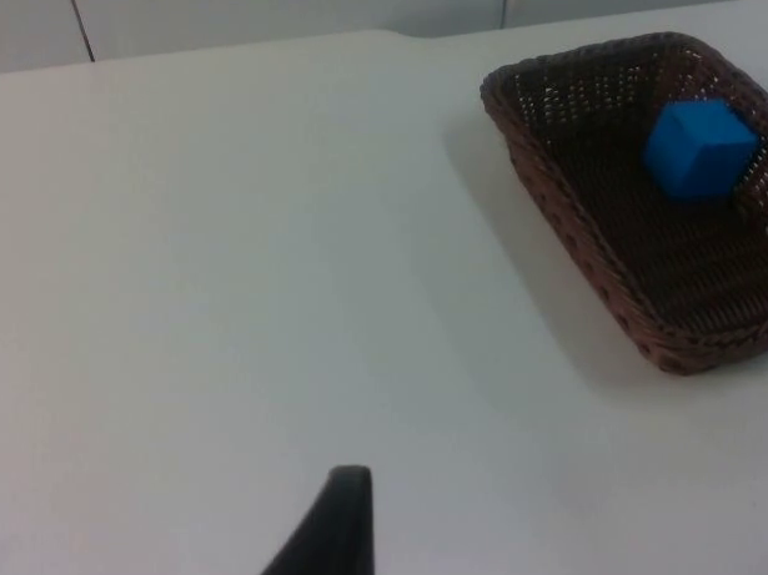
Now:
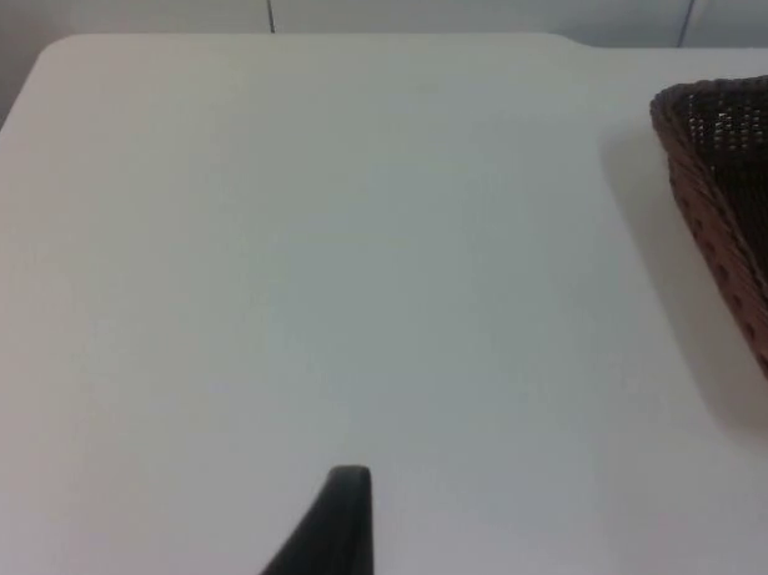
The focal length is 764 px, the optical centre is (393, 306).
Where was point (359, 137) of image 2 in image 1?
[200, 158]
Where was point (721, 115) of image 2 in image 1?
[547, 90]
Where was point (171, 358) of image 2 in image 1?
[29, 422]
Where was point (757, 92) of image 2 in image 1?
[577, 64]
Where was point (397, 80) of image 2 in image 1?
[232, 94]
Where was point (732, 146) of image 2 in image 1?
[563, 119]
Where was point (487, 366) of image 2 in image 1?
[364, 370]
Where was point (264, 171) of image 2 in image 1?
[103, 207]
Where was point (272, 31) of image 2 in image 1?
[93, 60]
